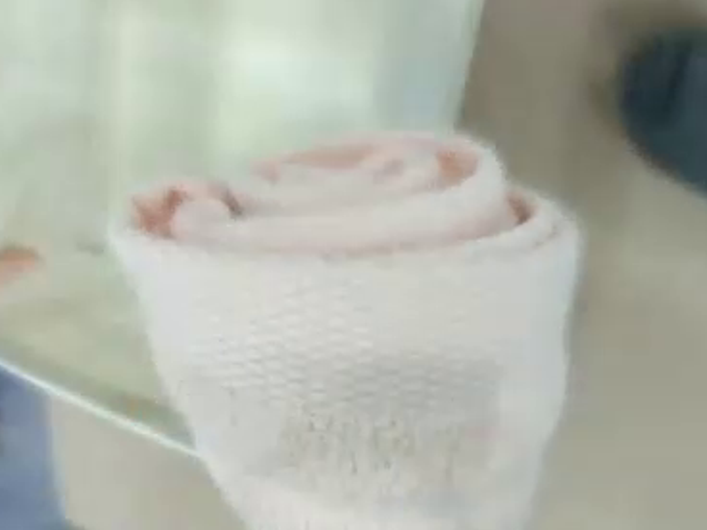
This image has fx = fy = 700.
> How far is the towel at (356, 342) to pixel (696, 35) (cm)?
24.5 centimeters
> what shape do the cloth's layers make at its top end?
a spiral
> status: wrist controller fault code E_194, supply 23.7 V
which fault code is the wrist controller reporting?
The wrist controller is reporting fault code E_194.
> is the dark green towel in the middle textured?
textured yes, but it's whitish, not dark green
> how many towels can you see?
There is one towel in view.
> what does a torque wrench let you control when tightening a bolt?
how much torque is applied
> how far is pixel (87, 121) from pixel (529, 93) in real life
Answer in cm.
25.6 centimeters
